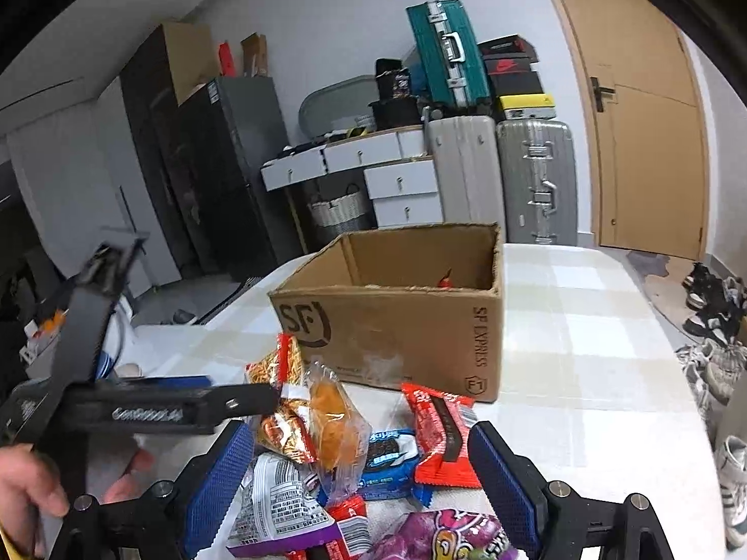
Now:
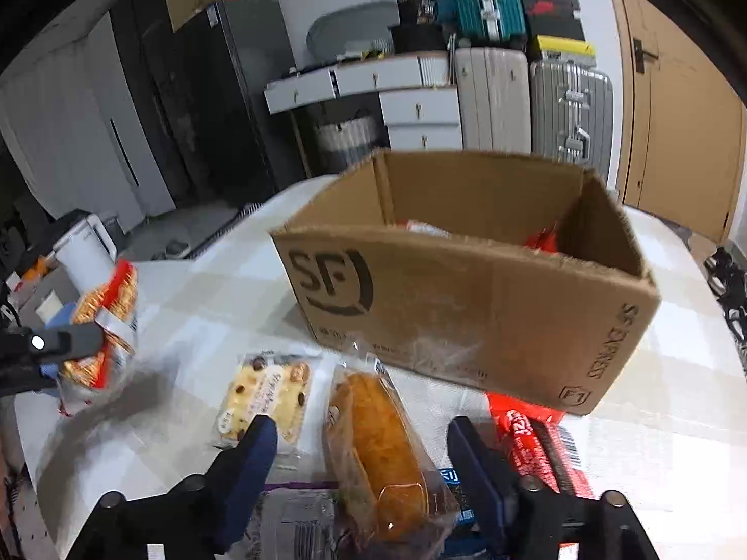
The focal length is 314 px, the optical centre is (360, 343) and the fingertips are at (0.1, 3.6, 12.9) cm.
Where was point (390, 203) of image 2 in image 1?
[355, 269]
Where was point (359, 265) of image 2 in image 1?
[320, 311]
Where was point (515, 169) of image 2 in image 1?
[440, 235]
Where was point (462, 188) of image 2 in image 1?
[403, 256]
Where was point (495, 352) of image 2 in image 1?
[411, 359]
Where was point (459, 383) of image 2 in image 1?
[397, 389]
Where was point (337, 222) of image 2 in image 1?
[311, 285]
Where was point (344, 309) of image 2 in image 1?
[316, 342]
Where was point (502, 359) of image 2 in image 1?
[418, 364]
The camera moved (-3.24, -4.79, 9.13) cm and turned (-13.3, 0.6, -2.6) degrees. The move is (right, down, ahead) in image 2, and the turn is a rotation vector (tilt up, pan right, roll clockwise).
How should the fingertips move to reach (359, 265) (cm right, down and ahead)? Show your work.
In image 1: (320, 311)
Lens distortion: small
Corrected for the turn = (320, 311) rotated by (13.3, -0.6, 2.6) degrees = (318, 232)
Disparity in x = 318 - 359 = -41 px
Pixels from centre = 318 - 360 = -42 px
Depth = (focal length · move right - pixels from centre · move ahead) / disparity = (314 · (-3.24) - (-42) · 9.13) / (-41) = (-1017.36 - (-383.46)) / (-41) = -633.9 / (-41) = 15.5 cm
Right of the camera = (x - centre x) · depth / focal length = (359 - 360) · 15.5 / 314 = 0.0 cm
Down from the camera = (y - centre y) · depth / focal length = (265 - 343) · 15.5 / 314 = -3.9 cm
Offset = (right, down, depth) - fingertips = (0.0, -3.9, 15.5) - (0.1, 3.6, 12.9) = (-0.1, -7.5, 2.6) cm
Between the fingers? no
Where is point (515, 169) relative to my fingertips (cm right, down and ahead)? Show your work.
In image 1: (440, 235)
Lens distortion: too large to triangulate
Depth ≈ 20.4 cm
Right of the camera ≈ 12.6 cm
Down from the camera ≈ -14.2 cm
Offset = (right, down, depth) - fingertips = (12.6, -14.2, 20.4) - (0.1, 3.6, 12.9) = (12.5, -17.8, 7.5) cm
Between the fingers? no
